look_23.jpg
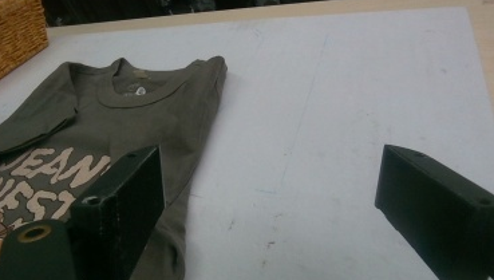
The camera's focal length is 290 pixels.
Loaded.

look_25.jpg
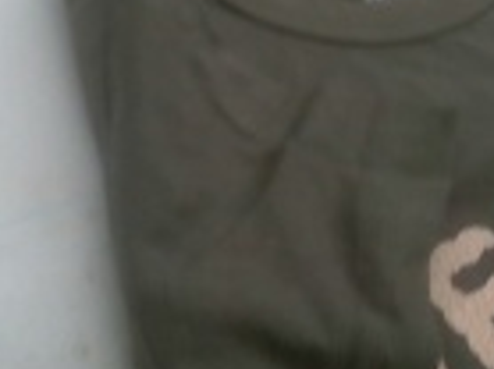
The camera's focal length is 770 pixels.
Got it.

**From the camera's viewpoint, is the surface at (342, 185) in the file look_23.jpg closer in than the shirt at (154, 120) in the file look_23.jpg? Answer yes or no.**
yes

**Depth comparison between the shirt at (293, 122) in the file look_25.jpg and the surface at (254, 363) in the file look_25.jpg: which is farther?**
the shirt at (293, 122) in the file look_25.jpg

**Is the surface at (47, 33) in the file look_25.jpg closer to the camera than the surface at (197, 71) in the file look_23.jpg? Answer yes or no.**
yes

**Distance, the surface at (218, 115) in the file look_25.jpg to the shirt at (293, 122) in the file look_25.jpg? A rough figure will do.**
2 centimeters

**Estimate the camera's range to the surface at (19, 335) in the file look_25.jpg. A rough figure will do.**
17 centimeters

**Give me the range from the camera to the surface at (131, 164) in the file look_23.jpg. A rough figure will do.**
9 centimeters

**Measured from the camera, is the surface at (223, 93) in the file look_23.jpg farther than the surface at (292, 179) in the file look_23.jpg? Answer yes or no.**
yes

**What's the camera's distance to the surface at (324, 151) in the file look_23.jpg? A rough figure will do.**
20 centimeters

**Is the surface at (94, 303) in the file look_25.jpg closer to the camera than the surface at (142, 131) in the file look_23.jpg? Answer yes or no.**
yes

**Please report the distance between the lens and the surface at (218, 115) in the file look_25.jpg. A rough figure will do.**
22 centimeters

